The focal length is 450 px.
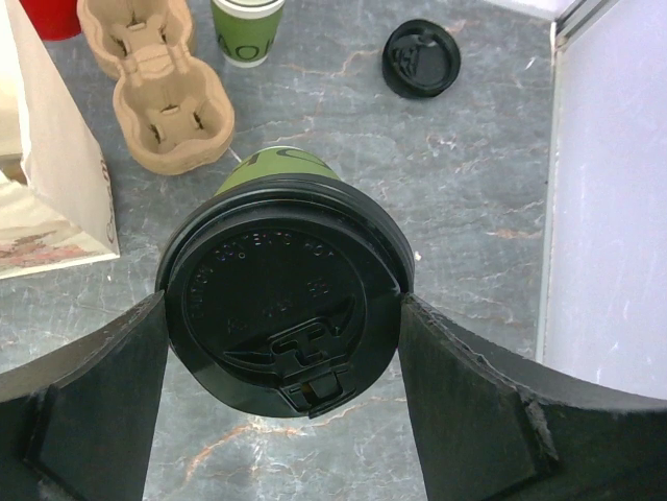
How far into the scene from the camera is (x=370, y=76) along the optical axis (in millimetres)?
562

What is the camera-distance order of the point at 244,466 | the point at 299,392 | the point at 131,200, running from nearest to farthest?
1. the point at 299,392
2. the point at 244,466
3. the point at 131,200

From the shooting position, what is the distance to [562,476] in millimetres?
63

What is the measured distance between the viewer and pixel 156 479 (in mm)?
407

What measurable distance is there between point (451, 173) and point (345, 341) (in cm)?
44.6

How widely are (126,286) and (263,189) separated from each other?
366 mm

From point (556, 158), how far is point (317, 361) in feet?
1.80

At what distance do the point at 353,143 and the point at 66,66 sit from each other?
0.34 m

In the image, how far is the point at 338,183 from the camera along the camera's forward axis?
14.2cm

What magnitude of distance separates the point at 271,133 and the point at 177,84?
0.383 ft

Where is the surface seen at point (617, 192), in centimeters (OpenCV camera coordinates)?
(30.4, -6.2, 51.5)

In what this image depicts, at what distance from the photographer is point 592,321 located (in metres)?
0.50

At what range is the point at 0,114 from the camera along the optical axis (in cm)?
31.8

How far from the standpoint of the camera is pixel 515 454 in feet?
0.24

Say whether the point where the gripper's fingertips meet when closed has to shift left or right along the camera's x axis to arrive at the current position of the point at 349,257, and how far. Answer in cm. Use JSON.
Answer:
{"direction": "right", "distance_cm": 2.1}

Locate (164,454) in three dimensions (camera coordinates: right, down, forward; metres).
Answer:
(-0.162, 0.195, 0.414)

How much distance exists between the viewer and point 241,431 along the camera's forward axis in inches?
17.12

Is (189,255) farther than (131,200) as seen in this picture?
No

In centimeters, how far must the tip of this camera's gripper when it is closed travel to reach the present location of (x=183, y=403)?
33.6

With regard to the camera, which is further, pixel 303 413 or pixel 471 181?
pixel 471 181

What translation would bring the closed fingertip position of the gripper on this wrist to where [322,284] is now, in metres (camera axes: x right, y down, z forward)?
(0.013, -0.007, -0.008)

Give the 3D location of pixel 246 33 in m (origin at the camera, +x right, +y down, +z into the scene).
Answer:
(-0.091, -0.224, 0.460)

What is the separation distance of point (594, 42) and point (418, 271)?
1.292ft

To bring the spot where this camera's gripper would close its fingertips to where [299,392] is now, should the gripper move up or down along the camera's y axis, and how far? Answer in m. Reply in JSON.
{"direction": "down", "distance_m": 0.031}

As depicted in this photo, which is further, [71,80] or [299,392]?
[71,80]

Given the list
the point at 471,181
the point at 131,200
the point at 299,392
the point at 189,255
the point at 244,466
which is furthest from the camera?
the point at 471,181

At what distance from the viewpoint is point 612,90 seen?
22.22 inches
